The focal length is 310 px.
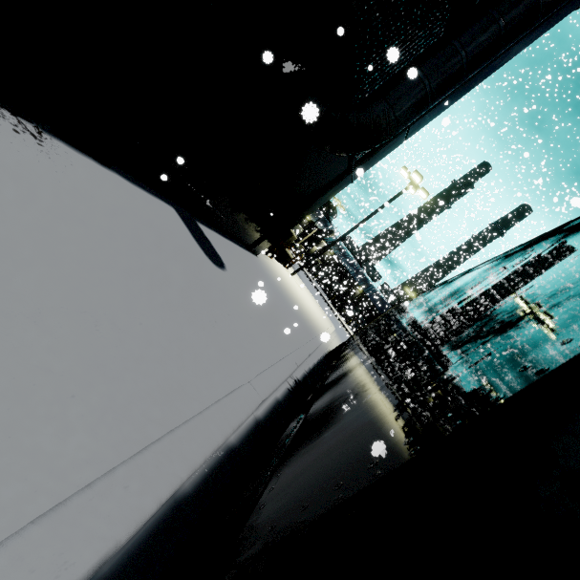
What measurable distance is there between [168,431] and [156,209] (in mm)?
4427

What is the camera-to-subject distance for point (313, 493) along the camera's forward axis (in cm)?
94

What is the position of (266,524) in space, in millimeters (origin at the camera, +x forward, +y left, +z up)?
(960, 75, -732)

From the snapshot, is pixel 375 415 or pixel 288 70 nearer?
pixel 375 415

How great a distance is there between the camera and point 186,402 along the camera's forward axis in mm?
2939

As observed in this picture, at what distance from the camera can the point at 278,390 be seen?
226 inches

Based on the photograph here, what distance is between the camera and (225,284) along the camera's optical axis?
649 centimetres

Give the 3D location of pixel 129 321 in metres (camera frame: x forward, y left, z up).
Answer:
(2.97, 1.56, -0.31)

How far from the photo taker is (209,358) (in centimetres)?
389

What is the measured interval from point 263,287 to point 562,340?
9.13 m

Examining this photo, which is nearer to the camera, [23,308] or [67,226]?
[23,308]

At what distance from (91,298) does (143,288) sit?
86cm

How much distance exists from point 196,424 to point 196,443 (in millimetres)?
185

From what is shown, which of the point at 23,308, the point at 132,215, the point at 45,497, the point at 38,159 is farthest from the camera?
the point at 132,215

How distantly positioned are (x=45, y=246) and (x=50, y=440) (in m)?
1.72

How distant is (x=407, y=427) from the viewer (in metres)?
0.94

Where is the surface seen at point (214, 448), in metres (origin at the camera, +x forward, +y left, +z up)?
(2.83, 0.70, -1.46)

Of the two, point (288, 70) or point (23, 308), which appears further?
point (288, 70)

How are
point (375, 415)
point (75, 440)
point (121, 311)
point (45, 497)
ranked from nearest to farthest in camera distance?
point (375, 415)
point (45, 497)
point (75, 440)
point (121, 311)

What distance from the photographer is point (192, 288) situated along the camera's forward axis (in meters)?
4.81

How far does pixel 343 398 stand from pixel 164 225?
4783 mm

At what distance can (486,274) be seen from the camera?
10.1ft

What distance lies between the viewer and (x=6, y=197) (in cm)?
261
